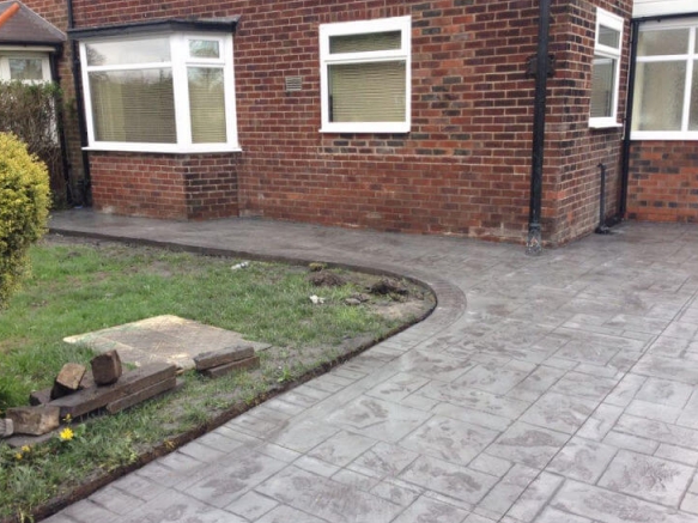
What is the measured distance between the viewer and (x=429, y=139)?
338 inches

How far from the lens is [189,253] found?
8.18 metres

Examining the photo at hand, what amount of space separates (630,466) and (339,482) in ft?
4.45

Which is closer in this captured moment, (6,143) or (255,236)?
(6,143)

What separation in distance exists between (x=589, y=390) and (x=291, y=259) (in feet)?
13.4

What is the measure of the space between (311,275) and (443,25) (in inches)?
144

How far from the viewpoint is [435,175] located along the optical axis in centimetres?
862

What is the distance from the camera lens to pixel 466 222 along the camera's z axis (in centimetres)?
848

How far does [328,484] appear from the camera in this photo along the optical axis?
3067 millimetres

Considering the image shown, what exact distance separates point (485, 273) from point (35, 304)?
4.20 m

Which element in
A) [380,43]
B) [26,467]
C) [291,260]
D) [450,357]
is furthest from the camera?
[380,43]

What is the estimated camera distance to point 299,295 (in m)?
6.02

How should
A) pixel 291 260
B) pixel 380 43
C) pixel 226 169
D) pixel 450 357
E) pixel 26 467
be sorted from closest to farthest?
pixel 26 467 → pixel 450 357 → pixel 291 260 → pixel 380 43 → pixel 226 169

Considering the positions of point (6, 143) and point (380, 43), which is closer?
point (6, 143)

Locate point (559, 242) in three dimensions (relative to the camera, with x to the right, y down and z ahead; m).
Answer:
(2.50, -0.23, 8.05)

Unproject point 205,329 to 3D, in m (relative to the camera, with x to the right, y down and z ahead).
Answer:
(-1.09, 0.52, 5.16)

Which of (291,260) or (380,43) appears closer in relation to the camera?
(291,260)

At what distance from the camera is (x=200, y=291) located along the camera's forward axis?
6.26 meters

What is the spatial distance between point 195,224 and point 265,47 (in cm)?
275

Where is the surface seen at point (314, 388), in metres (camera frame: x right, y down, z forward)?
(-0.21, 0.77, 4.13)

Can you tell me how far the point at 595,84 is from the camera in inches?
346

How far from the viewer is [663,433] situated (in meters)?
3.45

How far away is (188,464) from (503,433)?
159 centimetres
